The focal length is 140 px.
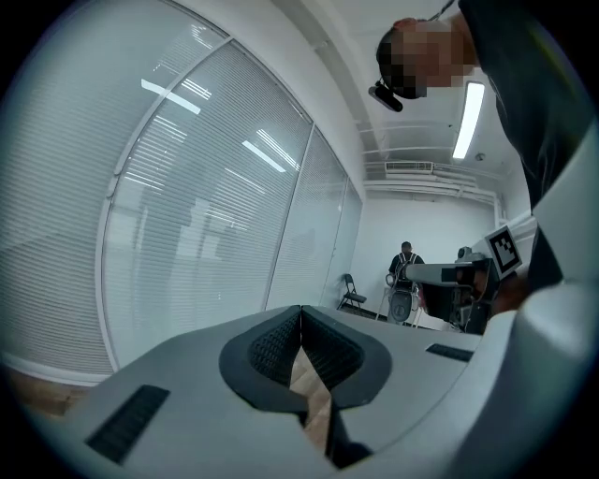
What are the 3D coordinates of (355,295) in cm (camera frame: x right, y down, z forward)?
(104.5, 109.1, 249.1)

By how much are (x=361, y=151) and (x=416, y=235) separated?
2.072 m

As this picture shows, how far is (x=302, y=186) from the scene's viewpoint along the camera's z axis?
126.1cm

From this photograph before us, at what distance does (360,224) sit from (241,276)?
9.257 feet

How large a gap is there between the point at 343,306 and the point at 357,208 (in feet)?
6.949

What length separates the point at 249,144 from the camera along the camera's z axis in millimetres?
769

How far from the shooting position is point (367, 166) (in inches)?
111.51

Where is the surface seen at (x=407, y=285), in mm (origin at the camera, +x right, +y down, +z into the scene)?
(1527, 681, 1675)

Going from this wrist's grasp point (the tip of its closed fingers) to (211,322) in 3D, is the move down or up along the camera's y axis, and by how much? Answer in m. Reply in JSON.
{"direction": "down", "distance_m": 0.480}

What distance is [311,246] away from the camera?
59.54 inches

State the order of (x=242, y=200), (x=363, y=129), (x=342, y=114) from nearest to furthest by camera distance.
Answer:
(x=242, y=200)
(x=342, y=114)
(x=363, y=129)

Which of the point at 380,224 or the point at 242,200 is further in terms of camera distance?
the point at 380,224

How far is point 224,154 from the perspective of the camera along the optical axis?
0.662 m

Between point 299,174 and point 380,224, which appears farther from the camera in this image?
point 380,224

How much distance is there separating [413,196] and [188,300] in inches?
151.11

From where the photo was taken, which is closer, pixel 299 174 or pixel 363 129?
pixel 299 174

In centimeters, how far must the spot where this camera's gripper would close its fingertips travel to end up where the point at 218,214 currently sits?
77.7

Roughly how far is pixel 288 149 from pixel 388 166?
93.26 inches

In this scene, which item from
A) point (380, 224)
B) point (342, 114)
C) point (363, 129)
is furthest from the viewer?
point (380, 224)

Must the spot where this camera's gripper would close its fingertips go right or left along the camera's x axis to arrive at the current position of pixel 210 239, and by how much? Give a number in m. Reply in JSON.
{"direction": "left", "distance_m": 0.499}

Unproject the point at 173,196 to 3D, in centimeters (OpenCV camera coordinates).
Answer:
(-58.7, -19.2, 51.0)

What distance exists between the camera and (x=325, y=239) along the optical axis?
5.707 feet

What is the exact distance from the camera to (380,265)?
266.6 cm

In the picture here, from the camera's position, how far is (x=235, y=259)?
0.836 metres

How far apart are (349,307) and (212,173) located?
10.683 feet

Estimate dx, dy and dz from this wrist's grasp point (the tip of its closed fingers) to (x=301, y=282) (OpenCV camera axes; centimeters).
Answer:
(0.7, 41.5, 135.3)

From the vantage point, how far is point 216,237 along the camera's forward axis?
720 millimetres
